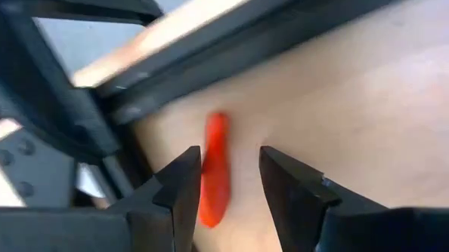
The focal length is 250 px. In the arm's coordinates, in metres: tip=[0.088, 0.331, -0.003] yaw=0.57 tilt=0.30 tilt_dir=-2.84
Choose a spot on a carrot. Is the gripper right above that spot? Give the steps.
Carrot: pixel (216, 172)
Where the gripper would land: (232, 159)
Error right in the image ≈ -0.007 m
Error up in the image ≈ -0.005 m
Image right, in the arm's axes = (cos(yaw), sin(yaw)) = (cos(0.57), sin(0.57)) = (0.842, 0.540)
Image up, in the arm's axes = (-sin(yaw), cos(yaw)) = (-0.540, 0.842)
Move = error right × image right + error up × image up = -0.007 × (0.842, 0.540) + (-0.005) × (-0.540, 0.842) = (-0.003, -0.008) m
Goal = tip + move = (0.088, 0.331) + (-0.003, -0.008) = (0.085, 0.323) m
Distance to move = √((-0.003)² + (-0.008)²) = 0.009 m
Lined up (within 0.02 m)? 0.009 < 0.02, so yes
